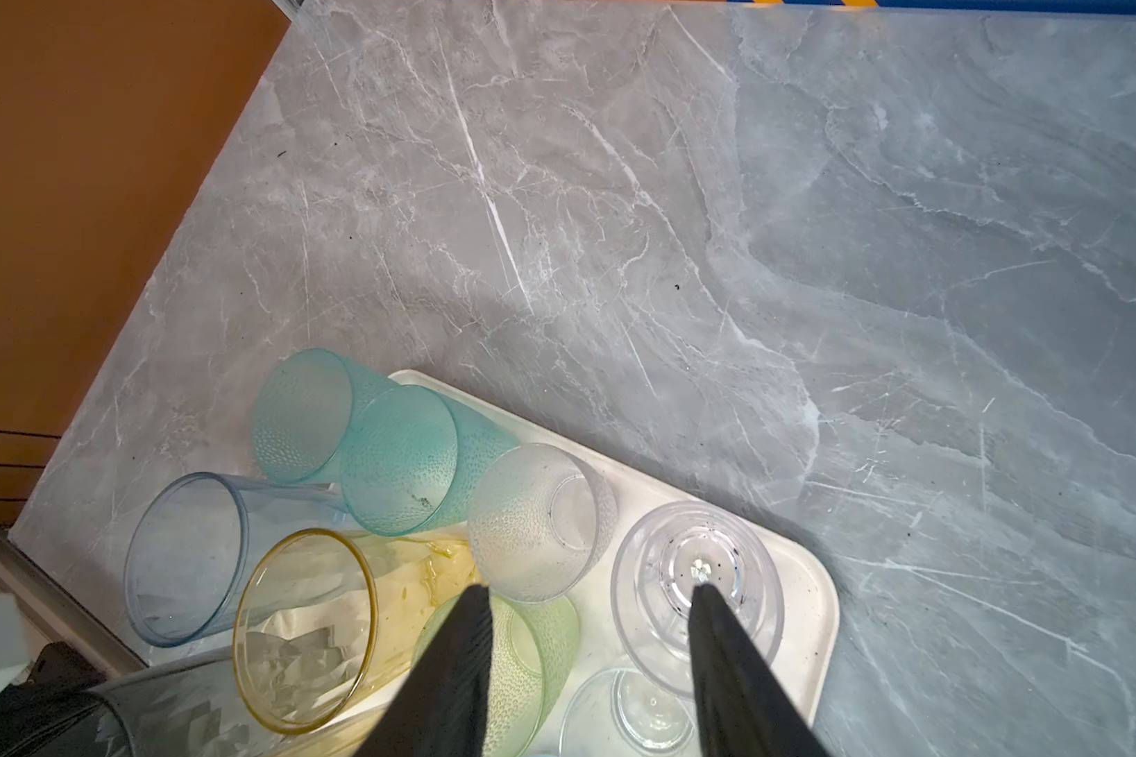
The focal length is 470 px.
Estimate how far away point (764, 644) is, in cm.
21.7
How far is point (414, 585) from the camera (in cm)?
25.7
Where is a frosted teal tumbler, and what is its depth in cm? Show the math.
Position in the image: (420, 449)
Edges: (354, 423), (468, 502)
Span in the image = √((468 − 354)² + (502 − 423)²) = 139 px
Physical span ≈ 8.4 cm
Depth = focal length × physical span ÷ span in the image = 470 × 8.4 ÷ 139 = 28.4 cm
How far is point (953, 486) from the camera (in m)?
0.292
